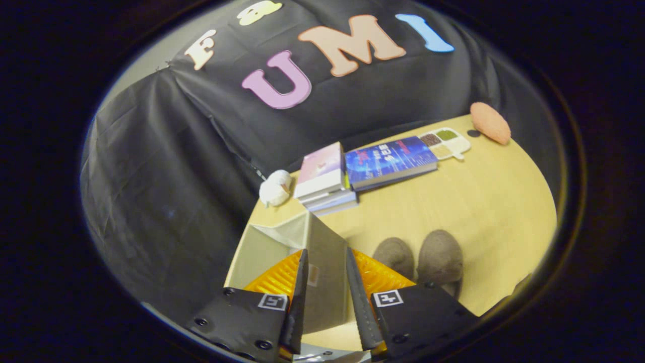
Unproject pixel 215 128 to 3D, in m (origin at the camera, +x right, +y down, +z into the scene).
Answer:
(-0.650, -0.400, 0.750)

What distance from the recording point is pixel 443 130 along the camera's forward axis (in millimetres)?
470

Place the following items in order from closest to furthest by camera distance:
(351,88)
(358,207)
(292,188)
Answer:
(358,207)
(351,88)
(292,188)

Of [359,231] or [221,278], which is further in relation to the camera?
[221,278]

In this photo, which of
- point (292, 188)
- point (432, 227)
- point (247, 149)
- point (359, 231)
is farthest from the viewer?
point (247, 149)

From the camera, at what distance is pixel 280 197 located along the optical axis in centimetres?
64.4

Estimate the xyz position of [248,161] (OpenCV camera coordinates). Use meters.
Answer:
(-0.485, -0.189, 0.927)

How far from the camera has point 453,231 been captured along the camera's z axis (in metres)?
0.258

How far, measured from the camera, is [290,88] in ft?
1.906

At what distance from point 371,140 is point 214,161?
0.840m

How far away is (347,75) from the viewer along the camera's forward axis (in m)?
0.503

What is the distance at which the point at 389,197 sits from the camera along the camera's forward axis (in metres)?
0.418

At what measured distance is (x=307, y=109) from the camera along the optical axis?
659 mm

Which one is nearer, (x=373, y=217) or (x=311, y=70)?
(x=373, y=217)

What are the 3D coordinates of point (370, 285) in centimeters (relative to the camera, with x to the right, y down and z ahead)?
(2.7, 6.9, 8.3)

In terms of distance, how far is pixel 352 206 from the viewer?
1.516ft

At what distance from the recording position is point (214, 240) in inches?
25.59

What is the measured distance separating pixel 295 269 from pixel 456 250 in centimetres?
24.5

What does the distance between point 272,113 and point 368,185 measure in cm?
60.6

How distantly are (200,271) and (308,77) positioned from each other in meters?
1.114

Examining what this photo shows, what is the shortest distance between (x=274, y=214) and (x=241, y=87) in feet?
2.333

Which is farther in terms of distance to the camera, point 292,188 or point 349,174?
point 292,188

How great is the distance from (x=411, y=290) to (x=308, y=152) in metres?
0.851
